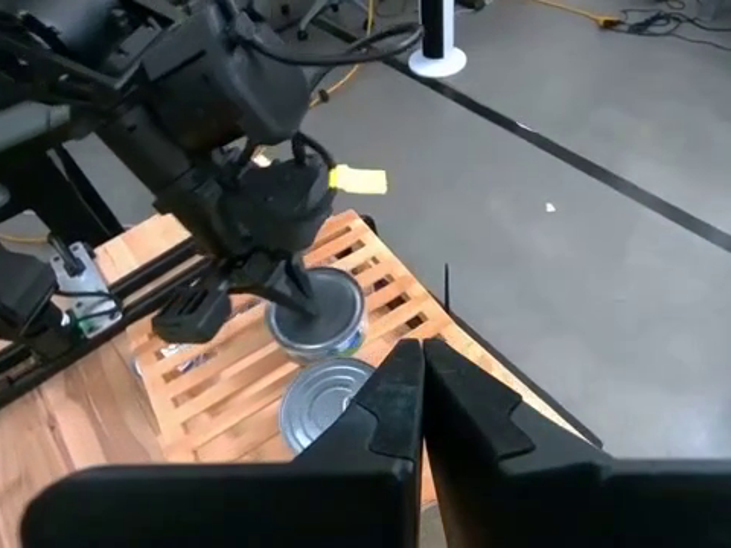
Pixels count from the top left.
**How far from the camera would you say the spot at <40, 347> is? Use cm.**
62.6

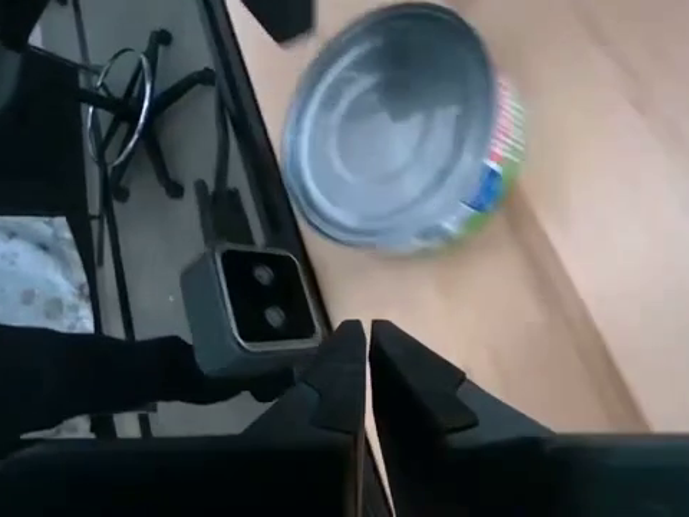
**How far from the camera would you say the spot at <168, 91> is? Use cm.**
169.9

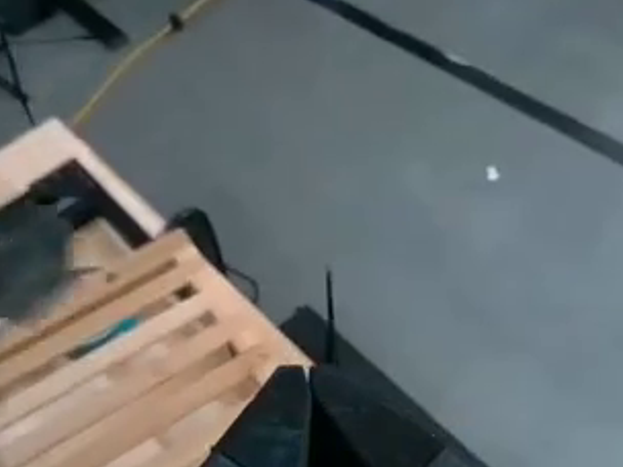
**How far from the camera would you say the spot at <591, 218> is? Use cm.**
172.8

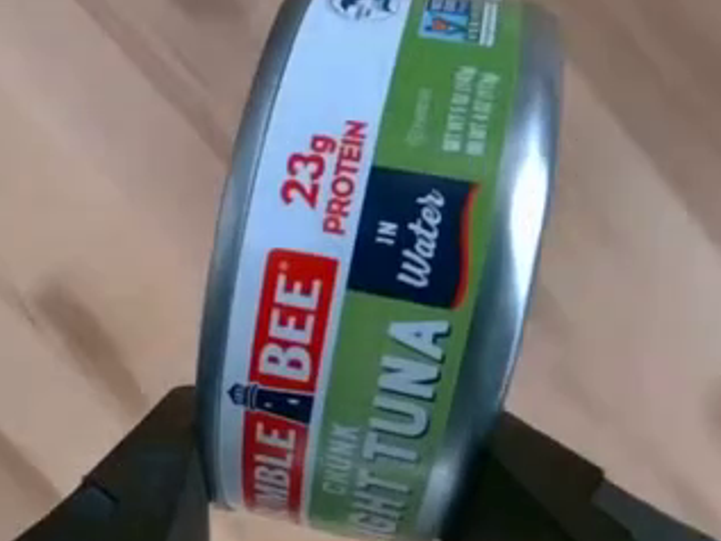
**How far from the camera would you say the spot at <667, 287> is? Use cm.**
23.9

